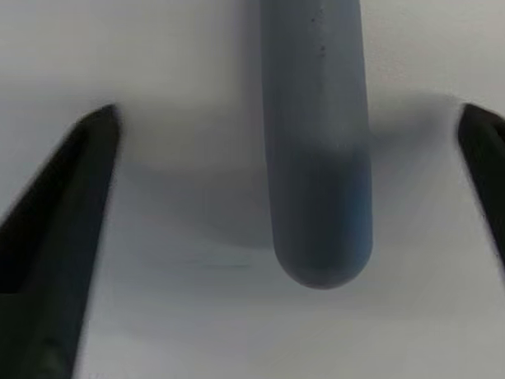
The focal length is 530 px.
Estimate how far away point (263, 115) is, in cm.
12.0
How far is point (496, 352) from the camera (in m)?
0.166
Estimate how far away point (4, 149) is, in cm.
12.7
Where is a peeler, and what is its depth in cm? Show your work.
Pixel: (315, 93)
Opposite edges: (261, 68), (363, 61)
Apparent span = √((363 − 261)² + (68 − 61)²) = 102 px
True span ≈ 2.1 cm
Depth = focal length × true span / apparent span = 530 × 2.1 / 102 = 10.9 cm
